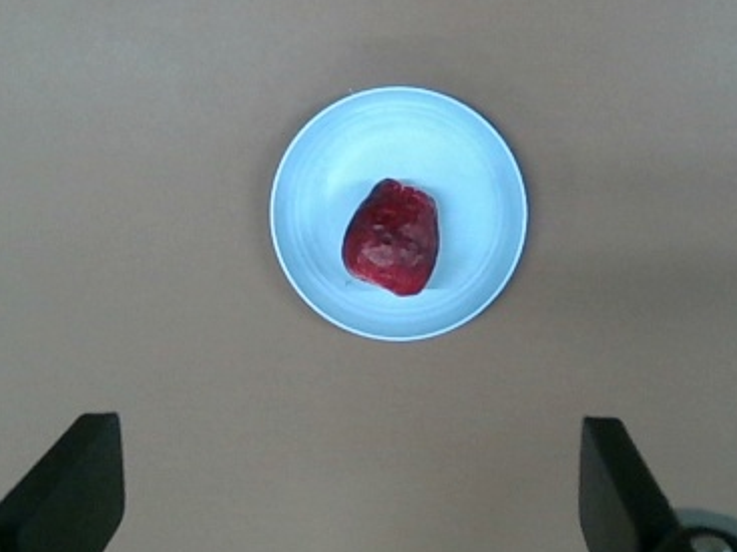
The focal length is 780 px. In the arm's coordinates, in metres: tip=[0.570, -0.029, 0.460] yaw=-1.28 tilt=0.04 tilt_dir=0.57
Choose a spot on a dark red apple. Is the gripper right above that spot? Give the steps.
Dark red apple: at (390, 235)
Where the gripper would land: (392, 230)
Offset right in the picture: about -0.001 m
Offset up in the picture: about -0.004 m
Picture right, in the arm's axes = (cos(yaw), sin(yaw)) = (cos(-1.28), sin(-1.28)) = (0.287, -0.958)
Picture up, in the arm's axes = (-sin(yaw), cos(yaw)) = (0.958, 0.287)
Move = offset right * picture right + offset up * picture up = -0.001 * (0.287, -0.958) + (-0.004) * (0.958, 0.287) = (-0.004, 0.000) m
Target = tip + move = (0.570, -0.029) + (-0.004, 0.000) = (0.566, -0.029) m
Length of the move = sqrt((-0.004)^2 + 0.000^2) = 0.004 m
Lined up (within 0.02 m)? 0.004 < 0.02, so yes
